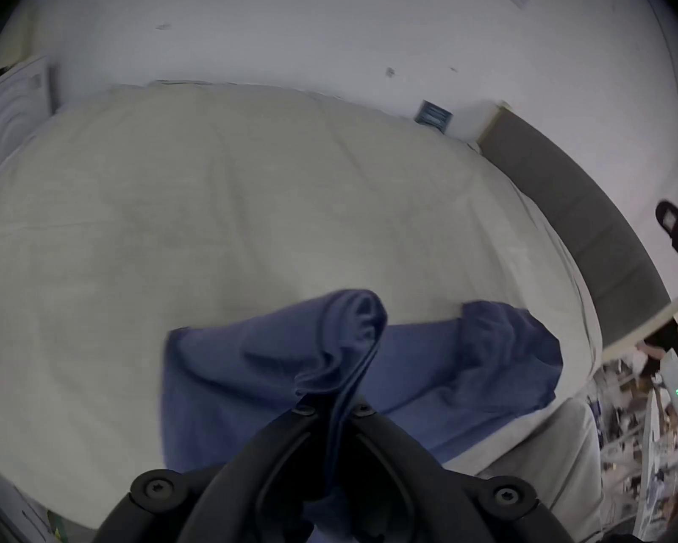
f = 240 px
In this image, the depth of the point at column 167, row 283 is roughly 203 mm.
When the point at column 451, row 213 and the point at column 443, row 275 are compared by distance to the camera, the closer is the point at column 443, row 275.
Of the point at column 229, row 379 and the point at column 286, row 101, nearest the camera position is the point at column 229, row 379.
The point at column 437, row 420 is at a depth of 193 mm.
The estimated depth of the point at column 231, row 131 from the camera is 397 mm.
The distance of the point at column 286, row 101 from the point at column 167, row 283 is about 662 mm.
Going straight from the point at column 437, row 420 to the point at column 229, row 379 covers 194 mm.
